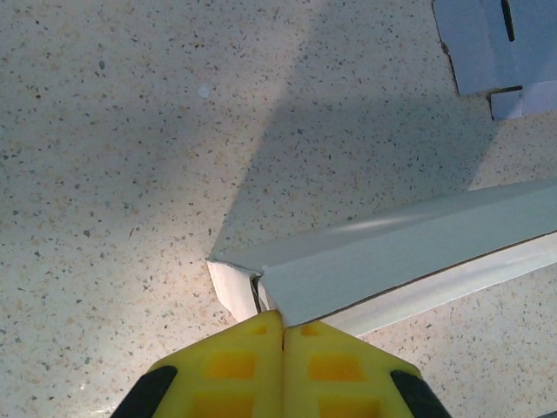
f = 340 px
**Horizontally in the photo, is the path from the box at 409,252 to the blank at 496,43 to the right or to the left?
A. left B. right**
B

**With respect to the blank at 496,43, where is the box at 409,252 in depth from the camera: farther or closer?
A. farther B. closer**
B

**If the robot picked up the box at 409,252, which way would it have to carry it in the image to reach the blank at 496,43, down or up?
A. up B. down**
A

